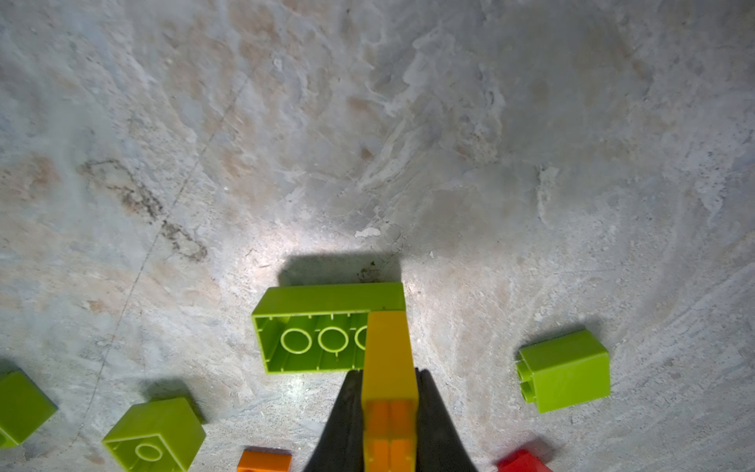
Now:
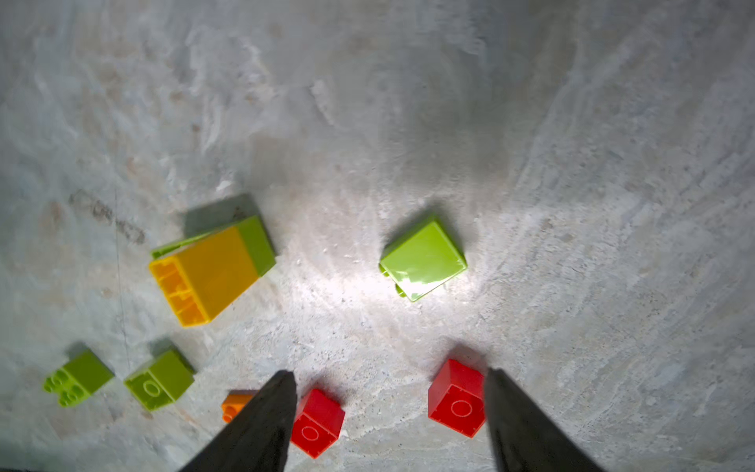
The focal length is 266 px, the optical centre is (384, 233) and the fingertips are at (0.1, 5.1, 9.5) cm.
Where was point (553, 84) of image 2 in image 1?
[746, 258]
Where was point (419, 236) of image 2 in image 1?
[585, 361]
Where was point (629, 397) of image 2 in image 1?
out of view
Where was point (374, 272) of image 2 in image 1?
[497, 366]
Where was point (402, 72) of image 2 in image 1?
[639, 196]
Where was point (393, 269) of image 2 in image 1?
[543, 385]
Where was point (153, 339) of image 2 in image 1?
[155, 377]
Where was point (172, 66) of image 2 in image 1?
[374, 63]
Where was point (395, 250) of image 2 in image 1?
[555, 366]
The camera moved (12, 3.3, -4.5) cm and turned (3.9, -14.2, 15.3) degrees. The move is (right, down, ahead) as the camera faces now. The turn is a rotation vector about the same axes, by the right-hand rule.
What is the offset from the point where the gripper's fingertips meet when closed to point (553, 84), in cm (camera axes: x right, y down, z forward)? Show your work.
Match in image 1: (746, 258)
Lens distortion: small
Corrected for the turn = (746, 258) rotated by (-3.9, 14.2, -15.3) degrees = (1026, 132)
Shift in x = 1026 - 553 = 473 px
Pixels from centre = 1026 - 384 = 642 px
Depth = (focal length * move right - pixels from centre * move ahead) / shift = (266 * 12 - 642 * (-4.5)) / 473 = (3192 - (-2889)) / 473 = 6081 / 473 = 12.9 cm
Right of the camera ~ 8.2 cm
Down from the camera ~ -6.7 cm
From the fingertips = (right, down, depth) - fingertips = (8.2, -6.7, 12.9) - (0.1, 5.1, 9.5) = (8.1, -11.8, 3.4) cm
Would the fingertips close on that exact spot? no
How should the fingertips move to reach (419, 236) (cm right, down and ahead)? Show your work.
Match in image 1: (585, 361)
Lens distortion: small
Corrected for the turn = (585, 361) rotated by (-3.9, 14.2, -15.3) degrees = (770, 338)
Shift in x = 770 - 419 = 351 px
Pixels from centre = 770 - 384 = 386 px
Depth = (focal length * move right - pixels from centre * move ahead) / shift = (266 * 12 - 386 * (-4.5)) / 351 = (3192 - (-1737)) / 351 = 4929 / 351 = 14.0 cm
Right of the camera = (x - centre x) * depth / focal length = (419 - 384) * 14.0 / 266 = 1.8 cm
Down from the camera = (y - centre y) * depth / focal length = (236 - 233) * 14.0 / 266 = 0.2 cm
From the fingertips = (right, down, depth) - fingertips = (1.8, 0.2, 14.0) - (0.1, 5.1, 9.5) = (1.7, -4.9, 4.5) cm
Would the fingertips close on that exact spot? no
